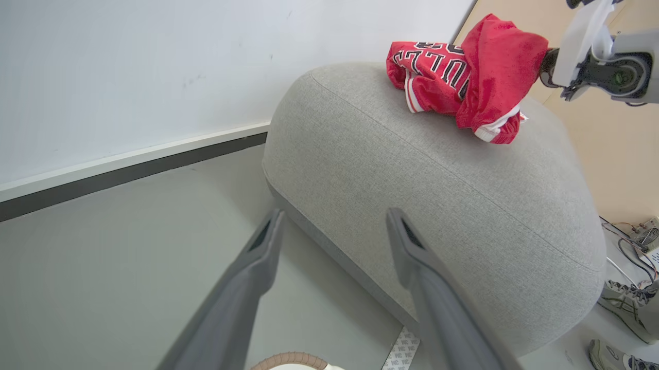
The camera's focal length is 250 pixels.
Give the depth of point <262, 29> relative to the camera. Round it. Roughly 52 centimeters
what is distance of the plain red garment near <494, 66> to the camera
Round it. Roughly 29 centimeters
So how far away from us is point <121, 60> in this picture? Round it. Roughly 37 centimeters
Can you tell how far point <529, 156> is from the camera? Round it. Roughly 36 centimeters
What's the distance from my viewpoint to point <321, 185>? Round it. Roughly 41 centimeters
